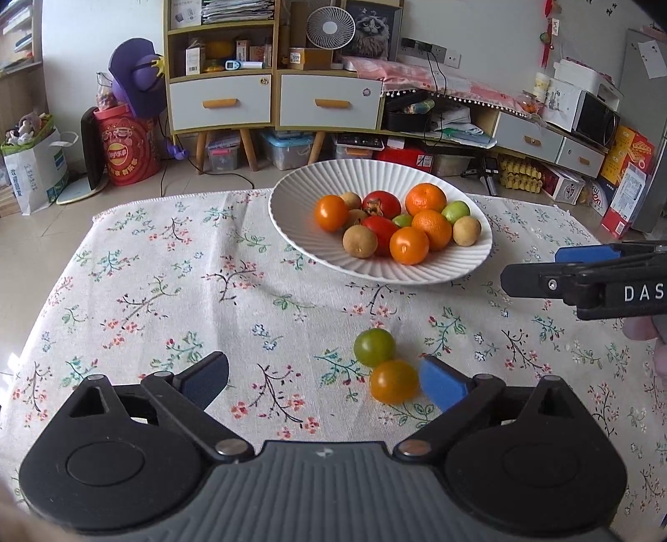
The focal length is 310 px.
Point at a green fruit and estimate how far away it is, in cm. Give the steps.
Pixel: (374, 345)
Edges: (355, 355), (393, 338)
Size in pixels = √((393 − 355)² + (355 − 338)²) = 42 px
True size ≈ 2.7 cm
Depth = focal length × true size / size in pixels = 310 × 2.7 / 42 = 19.9 cm
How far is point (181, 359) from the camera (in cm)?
19.2
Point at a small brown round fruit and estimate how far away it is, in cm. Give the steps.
Pixel: (359, 242)
Edges: (344, 234), (375, 250)
Size in pixels = √((375 − 344)² + (250 − 234)²) = 35 px
True size ≈ 2.7 cm
Depth = focal length × true size / size in pixels = 310 × 2.7 / 35 = 23.9 cm
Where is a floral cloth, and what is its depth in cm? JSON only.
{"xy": [170, 281], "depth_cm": 24.4}
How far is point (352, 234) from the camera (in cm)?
23.7
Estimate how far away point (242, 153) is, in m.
1.11
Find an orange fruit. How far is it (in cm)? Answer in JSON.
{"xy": [432, 222], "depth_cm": 24.3}
